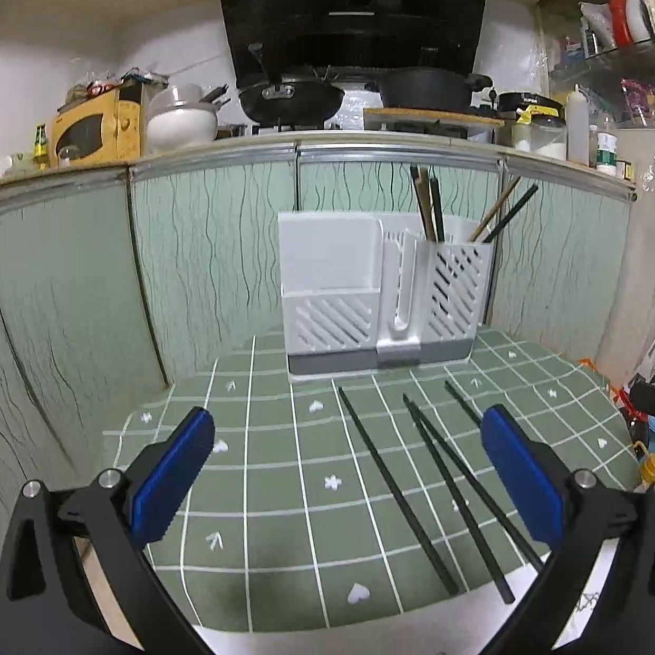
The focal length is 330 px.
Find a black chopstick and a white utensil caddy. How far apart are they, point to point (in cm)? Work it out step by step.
Black chopstick: at (400, 499), depth: about 22.9 cm
White utensil caddy: at (371, 294), depth: about 33.9 cm
Gap in the image plane: about 17.1 cm
Depth gap = 33.9 - 22.9 = 11.0 cm
Distance = sqrt(gap in the image plane^2 + depth gap^2) = sqrt(17.1^2 + 11.0^2) = 20.3 cm
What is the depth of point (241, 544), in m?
0.186
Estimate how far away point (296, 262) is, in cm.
33.3
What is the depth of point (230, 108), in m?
1.023
